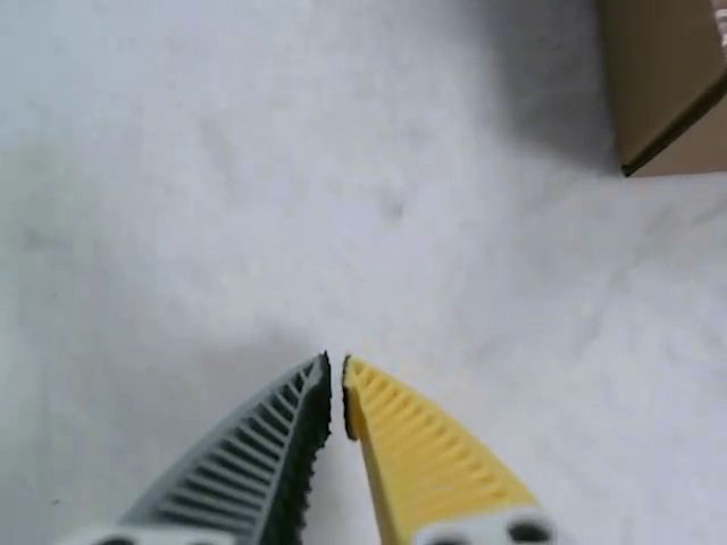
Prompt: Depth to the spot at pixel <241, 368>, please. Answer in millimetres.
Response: 157 mm.

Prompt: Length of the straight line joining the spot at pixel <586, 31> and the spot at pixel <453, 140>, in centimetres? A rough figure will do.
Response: 5 cm.

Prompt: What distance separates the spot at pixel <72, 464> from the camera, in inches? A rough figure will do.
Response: 6 in.

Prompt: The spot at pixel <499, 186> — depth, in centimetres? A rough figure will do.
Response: 16 cm.

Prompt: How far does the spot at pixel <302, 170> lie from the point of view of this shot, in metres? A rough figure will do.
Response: 0.16 m.

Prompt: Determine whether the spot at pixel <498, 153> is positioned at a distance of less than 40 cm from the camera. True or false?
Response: True.

